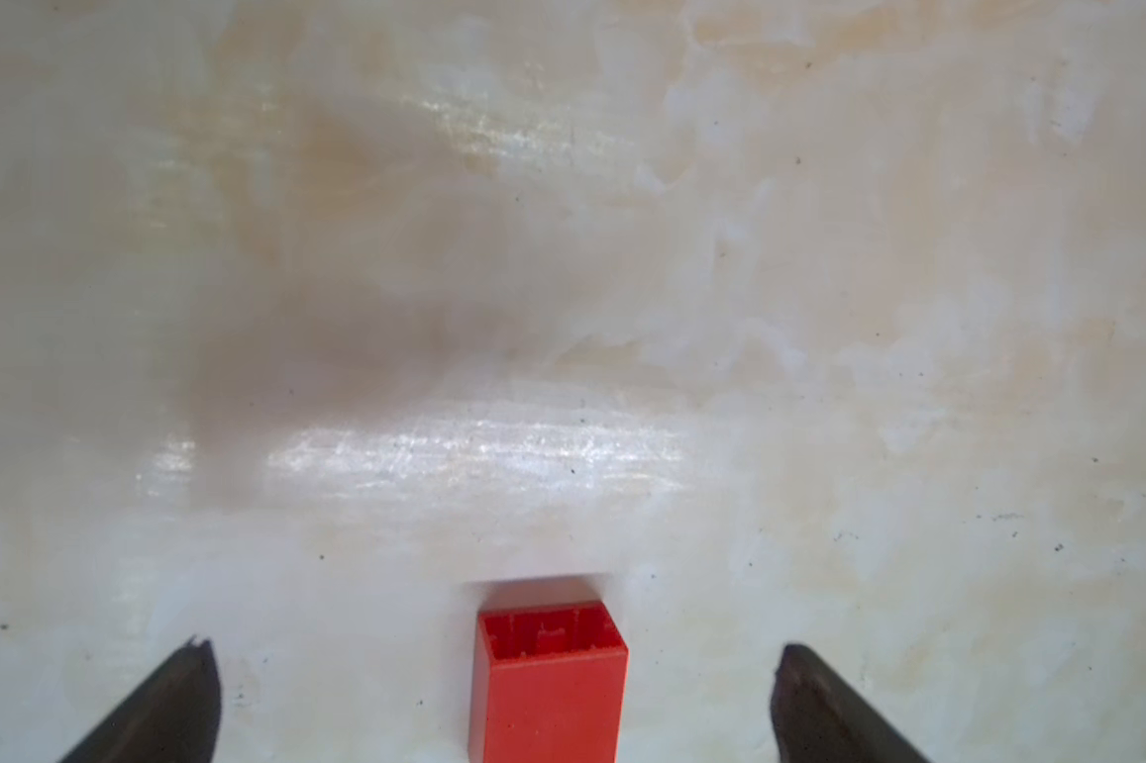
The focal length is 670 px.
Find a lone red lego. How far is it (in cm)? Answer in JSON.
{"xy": [545, 722], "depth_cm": 14.7}
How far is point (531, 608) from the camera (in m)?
0.158
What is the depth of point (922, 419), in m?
0.171
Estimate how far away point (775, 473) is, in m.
0.165
